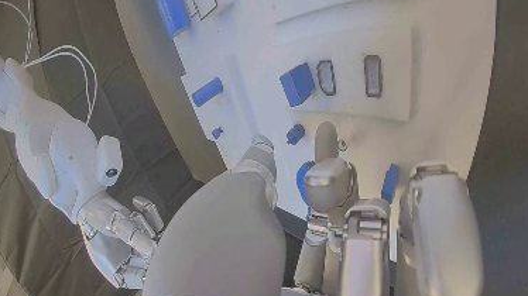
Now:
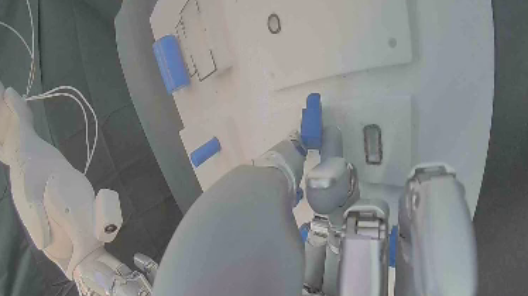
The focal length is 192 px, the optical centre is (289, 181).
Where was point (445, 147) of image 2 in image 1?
[446, 84]
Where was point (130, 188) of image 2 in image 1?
[133, 141]
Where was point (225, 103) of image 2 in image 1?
[226, 41]
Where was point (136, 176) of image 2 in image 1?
[138, 130]
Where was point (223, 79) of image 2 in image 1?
[224, 17]
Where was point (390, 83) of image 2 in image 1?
[391, 15]
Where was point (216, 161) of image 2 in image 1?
[218, 101]
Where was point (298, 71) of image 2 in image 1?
[299, 2]
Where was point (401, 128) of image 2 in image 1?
[401, 60]
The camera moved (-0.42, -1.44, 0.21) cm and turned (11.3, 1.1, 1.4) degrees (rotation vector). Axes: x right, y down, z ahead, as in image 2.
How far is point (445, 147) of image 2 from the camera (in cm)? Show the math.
In image 1: (446, 84)
Lens distortion: too large to triangulate
Depth by eye ≈ 9.8 cm
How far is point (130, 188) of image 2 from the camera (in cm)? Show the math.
In image 1: (133, 141)
Lens distortion: too large to triangulate
Depth by eye ≈ 79.5 cm
